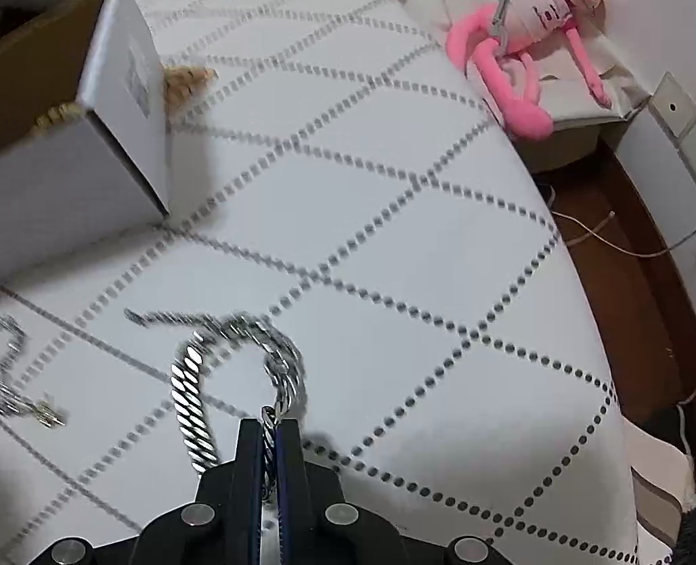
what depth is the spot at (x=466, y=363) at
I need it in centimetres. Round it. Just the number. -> 14
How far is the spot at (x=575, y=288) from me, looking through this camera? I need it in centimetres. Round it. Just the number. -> 15
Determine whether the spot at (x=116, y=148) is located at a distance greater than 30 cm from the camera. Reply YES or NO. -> NO
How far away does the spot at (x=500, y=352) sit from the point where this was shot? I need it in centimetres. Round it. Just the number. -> 14
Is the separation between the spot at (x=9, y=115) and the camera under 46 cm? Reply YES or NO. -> YES
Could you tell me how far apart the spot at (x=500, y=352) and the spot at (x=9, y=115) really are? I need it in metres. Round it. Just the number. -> 0.30
